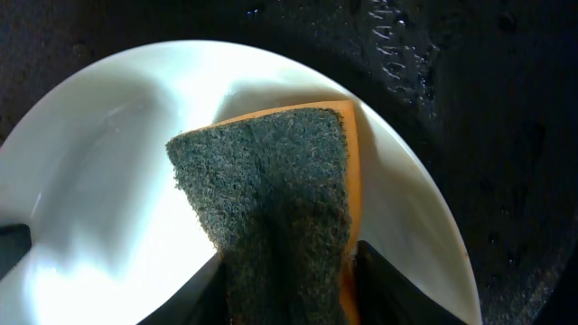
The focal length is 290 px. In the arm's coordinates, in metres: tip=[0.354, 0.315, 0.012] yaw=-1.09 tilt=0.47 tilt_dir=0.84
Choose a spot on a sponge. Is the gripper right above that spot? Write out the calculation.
Sponge: at (270, 199)
Spot straight below the gripper: (285, 268)
Gap right in the image ≈ -0.001 m
Gap up in the image ≈ 0.023 m
Image right, in the arm's axes = (cos(yaw), sin(yaw)) = (cos(-1.09), sin(-1.09)) = (0.462, -0.887)
Image up, in the arm's axes = (-sin(yaw), cos(yaw)) = (0.887, 0.462)
Move = gap right × image right + gap up × image up = -0.001 × (0.462, -0.887) + 0.023 × (0.887, 0.462) = (0.020, 0.012) m
Target = tip + move = (0.354, 0.315) + (0.020, 0.012) = (0.374, 0.327) m
Length of the move = √(0.020² + 0.012²) = 0.023 m
Lined up (within 0.02 m)? 0.023 ≥ 0.02, so no
